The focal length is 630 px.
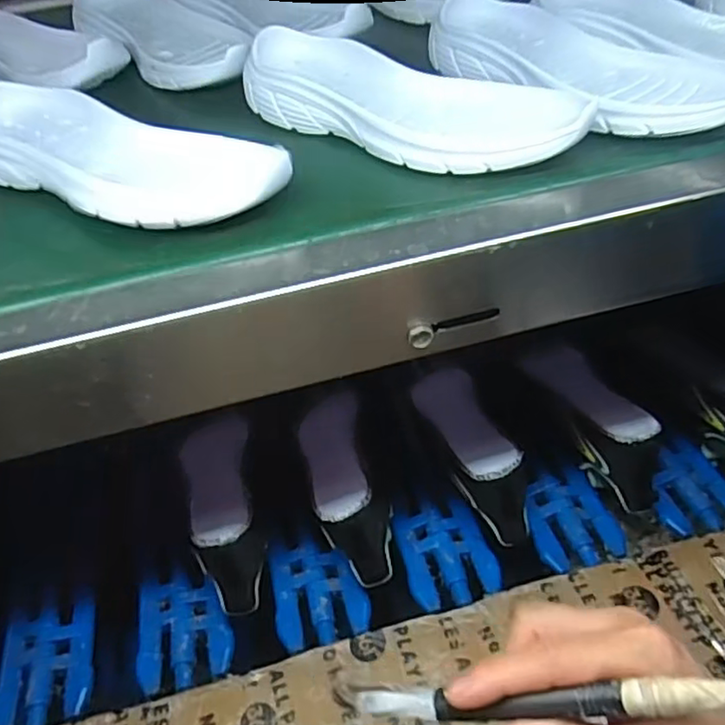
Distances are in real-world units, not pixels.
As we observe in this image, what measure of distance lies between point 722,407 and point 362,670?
0.478 m

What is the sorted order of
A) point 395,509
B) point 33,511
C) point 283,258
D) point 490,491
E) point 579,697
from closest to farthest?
point 579,697, point 283,258, point 490,491, point 395,509, point 33,511

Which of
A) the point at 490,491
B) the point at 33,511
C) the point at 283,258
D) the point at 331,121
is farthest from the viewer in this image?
the point at 33,511

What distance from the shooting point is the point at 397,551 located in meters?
0.687

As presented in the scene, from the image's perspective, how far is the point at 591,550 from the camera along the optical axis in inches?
26.17

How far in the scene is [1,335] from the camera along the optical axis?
13.77 inches

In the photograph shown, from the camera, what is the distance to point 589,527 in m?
0.693

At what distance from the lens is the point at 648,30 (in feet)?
1.688

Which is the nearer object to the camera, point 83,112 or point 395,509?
point 83,112

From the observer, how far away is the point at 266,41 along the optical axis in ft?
1.628

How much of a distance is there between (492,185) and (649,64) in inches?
7.69

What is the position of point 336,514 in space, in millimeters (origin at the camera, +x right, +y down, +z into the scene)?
(-25, 146, 610)

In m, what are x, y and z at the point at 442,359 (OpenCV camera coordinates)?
(0.102, -0.004, 0.808)

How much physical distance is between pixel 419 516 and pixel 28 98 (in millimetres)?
546

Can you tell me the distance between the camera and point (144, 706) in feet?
1.850

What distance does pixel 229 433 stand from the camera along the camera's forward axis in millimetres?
705

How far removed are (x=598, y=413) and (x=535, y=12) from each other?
15.60 inches

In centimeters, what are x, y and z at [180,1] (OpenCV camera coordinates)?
(-18.8, -37.3, 65.4)

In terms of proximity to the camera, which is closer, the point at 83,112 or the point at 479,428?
the point at 83,112

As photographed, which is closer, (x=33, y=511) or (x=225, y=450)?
(x=225, y=450)

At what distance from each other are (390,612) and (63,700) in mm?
327

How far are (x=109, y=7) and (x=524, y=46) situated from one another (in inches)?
16.94

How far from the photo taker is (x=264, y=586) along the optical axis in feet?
2.201
